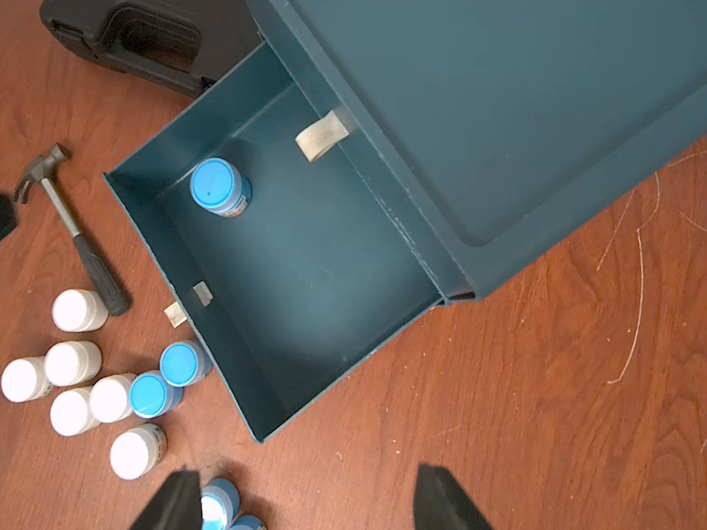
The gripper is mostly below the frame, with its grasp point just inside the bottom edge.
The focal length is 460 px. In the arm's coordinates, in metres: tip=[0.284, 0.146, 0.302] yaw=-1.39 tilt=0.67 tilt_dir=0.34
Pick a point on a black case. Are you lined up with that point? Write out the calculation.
Black case: at (142, 8)
Going straight down, the gripper lands at: (360, 377)
Error right in the picture: about -0.176 m
Error up in the picture: about 0.282 m
Picture right, in the arm's axes = (cos(yaw), sin(yaw)) = (cos(-1.39), sin(-1.39)) = (0.180, -0.984)
Picture up, in the arm's axes = (-sin(yaw), cos(yaw)) = (0.984, 0.180)
Move = error right * picture right + error up * picture up = -0.176 * (0.180, -0.984) + 0.282 * (0.984, 0.180) = (0.246, 0.224) m
Target = tip + move = (0.284, 0.146) + (0.246, 0.224) = (0.530, 0.370) m
Length of the move = sqrt(0.246^2 + 0.224^2) = 0.333 m
Lined up (within 0.02 m)? 0.333 >= 0.02, so no
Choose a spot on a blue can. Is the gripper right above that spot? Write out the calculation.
Blue can: at (220, 188)
Going straight down, the gripper lands at: (360, 377)
Error right in the picture: about -0.094 m
Error up in the picture: about 0.126 m
Picture right, in the arm's axes = (cos(yaw), sin(yaw)) = (cos(-1.39), sin(-1.39)) = (0.180, -0.984)
Picture up, in the arm's axes = (-sin(yaw), cos(yaw)) = (0.984, 0.180)
Move = error right * picture right + error up * picture up = -0.094 * (0.180, -0.984) + 0.126 * (0.984, 0.180) = (0.107, 0.115) m
Target = tip + move = (0.284, 0.146) + (0.107, 0.115) = (0.391, 0.261) m
Length of the move = sqrt(0.107^2 + 0.115^2) = 0.157 m
Lined up (within 0.02 m)? 0.157 >= 0.02, so no
